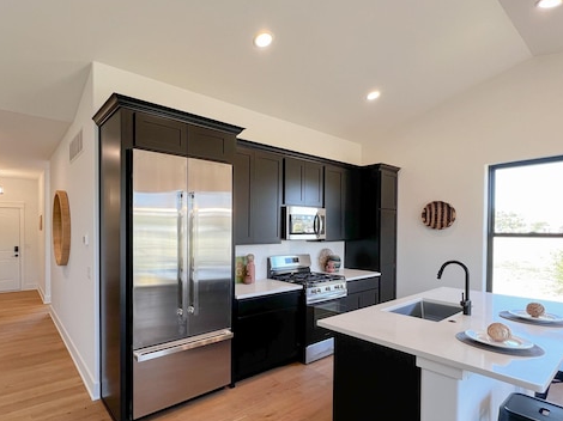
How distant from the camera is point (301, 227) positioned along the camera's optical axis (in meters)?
3.99

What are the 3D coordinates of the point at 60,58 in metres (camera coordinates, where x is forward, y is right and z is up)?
(2.48, -1.78, 1.21)

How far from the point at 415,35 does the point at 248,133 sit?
73.6 inches

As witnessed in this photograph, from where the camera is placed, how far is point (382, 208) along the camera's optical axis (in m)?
4.81

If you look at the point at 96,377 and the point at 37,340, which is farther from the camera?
the point at 37,340

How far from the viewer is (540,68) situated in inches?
161

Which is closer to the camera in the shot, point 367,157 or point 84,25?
point 84,25

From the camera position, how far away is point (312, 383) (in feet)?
9.72

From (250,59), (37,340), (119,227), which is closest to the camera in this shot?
(119,227)

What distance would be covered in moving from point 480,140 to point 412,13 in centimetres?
212

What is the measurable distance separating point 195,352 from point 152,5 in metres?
2.62

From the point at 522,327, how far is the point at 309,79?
2.84 metres

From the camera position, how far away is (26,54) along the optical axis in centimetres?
238

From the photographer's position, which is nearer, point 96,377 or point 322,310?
point 96,377

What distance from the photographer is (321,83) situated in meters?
3.72

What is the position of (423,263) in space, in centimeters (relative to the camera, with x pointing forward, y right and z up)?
(482, 198, -80)

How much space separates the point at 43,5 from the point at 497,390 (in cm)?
371

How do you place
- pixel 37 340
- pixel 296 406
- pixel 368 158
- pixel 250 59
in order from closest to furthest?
pixel 296 406
pixel 250 59
pixel 37 340
pixel 368 158

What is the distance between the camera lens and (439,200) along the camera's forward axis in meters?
4.73

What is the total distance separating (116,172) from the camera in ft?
7.35

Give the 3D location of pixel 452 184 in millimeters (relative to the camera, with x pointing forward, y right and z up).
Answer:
(4649, 2226, 306)

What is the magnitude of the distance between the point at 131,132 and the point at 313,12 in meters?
1.74

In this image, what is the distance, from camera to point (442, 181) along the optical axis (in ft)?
15.5
